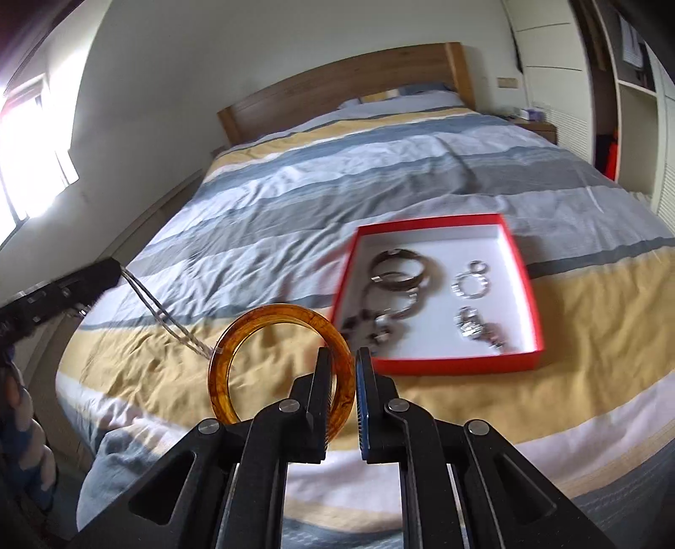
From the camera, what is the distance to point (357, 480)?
16.2 centimetres

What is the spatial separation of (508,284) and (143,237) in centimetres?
200.6

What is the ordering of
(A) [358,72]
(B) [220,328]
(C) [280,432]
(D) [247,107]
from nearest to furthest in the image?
(C) [280,432] → (B) [220,328] → (A) [358,72] → (D) [247,107]

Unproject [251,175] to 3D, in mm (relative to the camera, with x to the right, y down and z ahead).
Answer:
(-451, -549, 1127)

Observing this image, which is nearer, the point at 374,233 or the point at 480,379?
the point at 480,379

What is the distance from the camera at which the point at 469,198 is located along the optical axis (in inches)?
15.10

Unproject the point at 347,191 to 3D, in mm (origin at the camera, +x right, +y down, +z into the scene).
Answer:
(8, -222, 573)

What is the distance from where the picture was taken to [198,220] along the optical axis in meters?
0.85

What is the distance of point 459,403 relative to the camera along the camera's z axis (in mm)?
191

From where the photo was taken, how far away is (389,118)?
1.18m

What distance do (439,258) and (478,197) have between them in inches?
6.48

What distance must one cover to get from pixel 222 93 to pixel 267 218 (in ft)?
5.91

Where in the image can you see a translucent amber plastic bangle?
[270,325]

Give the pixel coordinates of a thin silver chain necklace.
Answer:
(168, 321)

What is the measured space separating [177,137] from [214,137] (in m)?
0.36

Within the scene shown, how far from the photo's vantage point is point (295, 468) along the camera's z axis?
17.8cm

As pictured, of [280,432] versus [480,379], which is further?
[480,379]

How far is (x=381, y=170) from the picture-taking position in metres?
0.61

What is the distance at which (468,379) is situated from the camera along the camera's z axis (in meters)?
0.20
